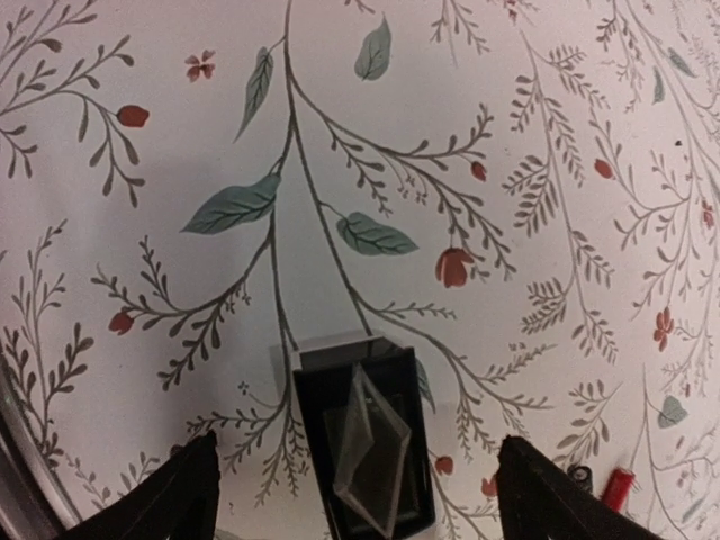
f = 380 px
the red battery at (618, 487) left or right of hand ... right
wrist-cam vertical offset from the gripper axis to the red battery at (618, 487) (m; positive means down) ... 0.057
